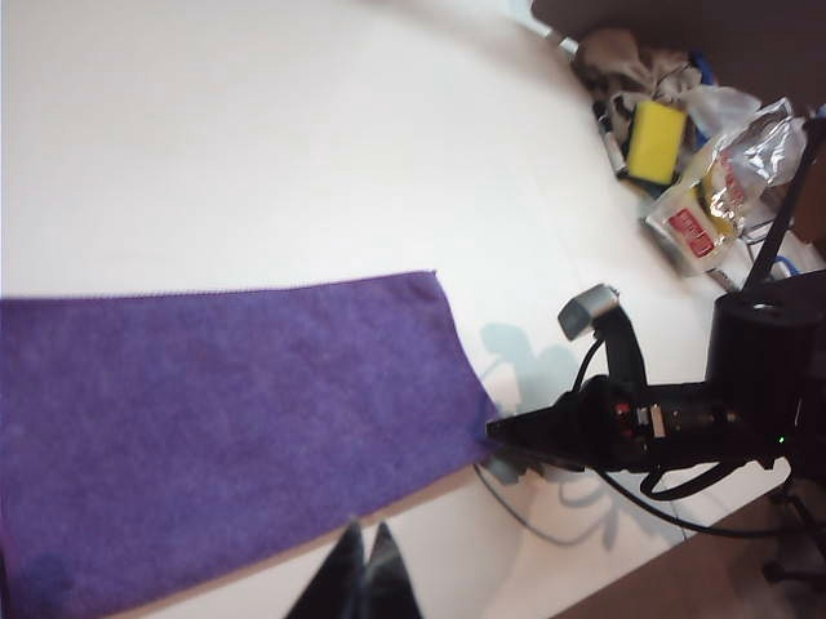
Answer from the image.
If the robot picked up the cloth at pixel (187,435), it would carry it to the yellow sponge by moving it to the right in the frame.
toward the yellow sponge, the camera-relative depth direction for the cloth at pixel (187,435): farther
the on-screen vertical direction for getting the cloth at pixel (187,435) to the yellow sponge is up
